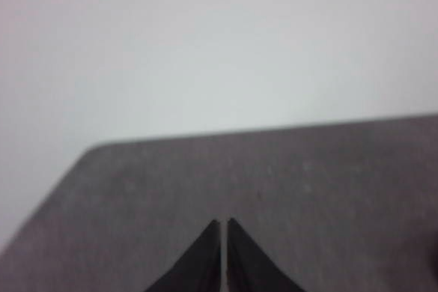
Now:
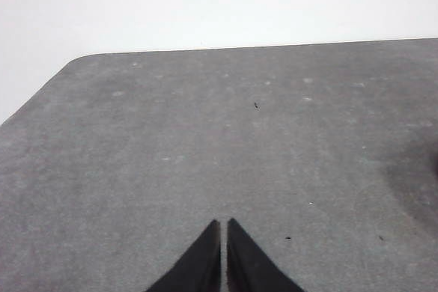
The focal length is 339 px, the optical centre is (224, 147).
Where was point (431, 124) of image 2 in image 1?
[426, 214]
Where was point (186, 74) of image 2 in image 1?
[193, 162]
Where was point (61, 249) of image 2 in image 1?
out of view
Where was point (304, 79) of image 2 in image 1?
[303, 165]
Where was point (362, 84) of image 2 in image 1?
[358, 170]
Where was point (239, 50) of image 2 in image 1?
[242, 134]
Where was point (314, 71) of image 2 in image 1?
[312, 156]
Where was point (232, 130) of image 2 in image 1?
hidden
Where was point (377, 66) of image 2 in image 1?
[371, 149]
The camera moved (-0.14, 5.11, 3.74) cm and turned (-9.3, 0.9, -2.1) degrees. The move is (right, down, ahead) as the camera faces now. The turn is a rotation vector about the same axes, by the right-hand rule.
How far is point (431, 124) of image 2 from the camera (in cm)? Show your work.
In image 1: (426, 214)
Lens distortion: small
With the camera's turn undone = (426, 214) rotated by (9.3, -0.9, 2.1) degrees = (413, 165)
Parallax in y = 165 − 124 = 41 px
Pixels from centre = 165 − 147 = 18 px
Depth = (focal length × move down − pixels from centre × move ahead) ÷ parallax = (339 × 5.11 − 18 × 3.74) ÷ 41 = (1732.29 − 67.32) ÷ 41 = 1664.97 ÷ 41 = 40.6 cm
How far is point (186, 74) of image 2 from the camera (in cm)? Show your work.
In image 1: (193, 162)
Lens distortion: small
With the camera's turn undone = (193, 162) rotated by (9.3, -0.9, 2.1) degrees = (188, 106)
Parallax in y = 106 − 74 = 32 px
Pixels from centre = 106 − 147 = -41 px
Depth = (focal length × move down − pixels from centre × move ahead) ÷ parallax = (339 × 5.11 − (-41) × 3.74) ÷ 32 = (1732.29 − (-153.34)) ÷ 32 = 1885.63 ÷ 32 = 58.9 cm
